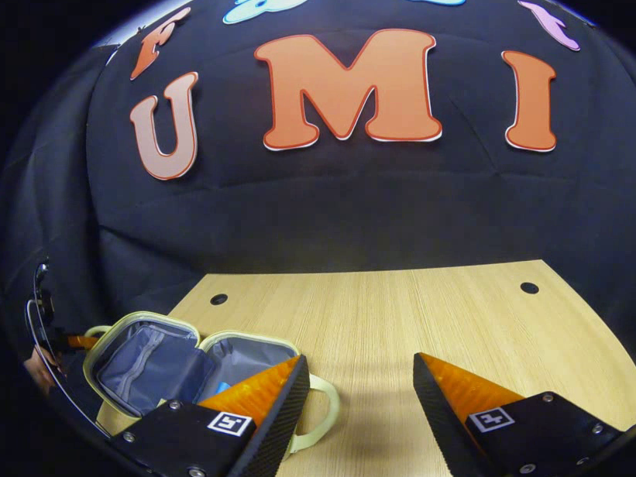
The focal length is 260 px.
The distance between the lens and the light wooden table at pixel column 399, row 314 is 0.503m.
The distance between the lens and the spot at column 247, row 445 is 0.055m.
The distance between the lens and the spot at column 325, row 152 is 0.501m.
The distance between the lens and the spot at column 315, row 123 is 0.467m.
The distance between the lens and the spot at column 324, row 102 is 0.439m.
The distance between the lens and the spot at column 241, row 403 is 0.087m.
